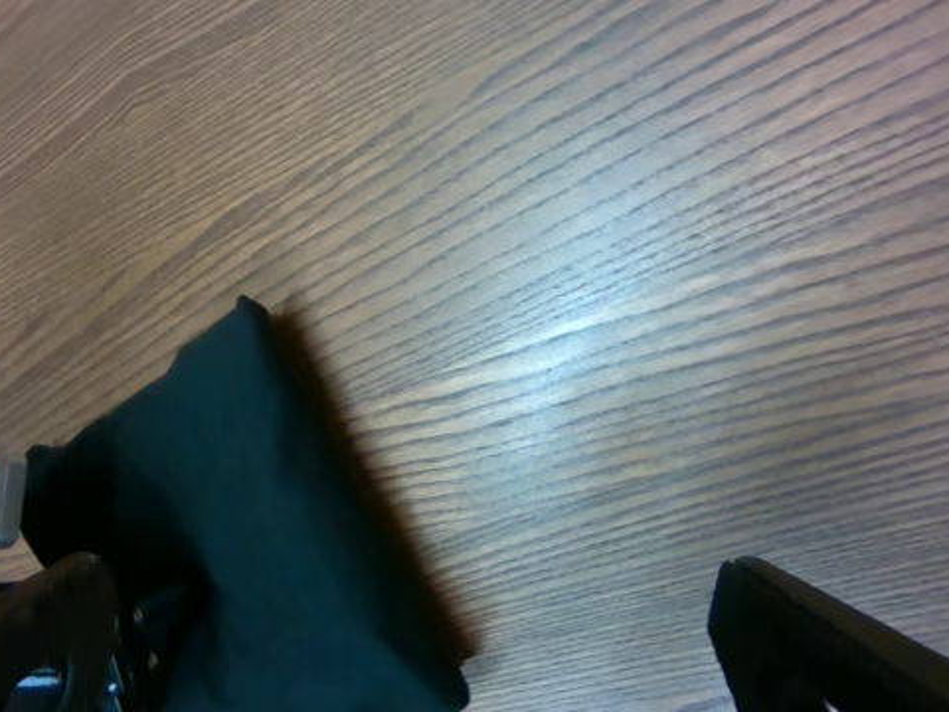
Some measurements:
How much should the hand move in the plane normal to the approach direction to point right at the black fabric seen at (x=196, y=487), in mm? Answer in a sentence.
It's 110 mm to the left and 124 mm down in the gripper's frame.

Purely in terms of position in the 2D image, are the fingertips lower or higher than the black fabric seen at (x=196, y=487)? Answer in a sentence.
In the 2D image, the fingertips appear lower than the black fabric seen at (x=196, y=487).

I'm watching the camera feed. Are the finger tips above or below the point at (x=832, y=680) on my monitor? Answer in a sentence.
The finger tips appear above the point at (x=832, y=680) in the frame.

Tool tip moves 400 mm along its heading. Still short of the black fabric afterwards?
no

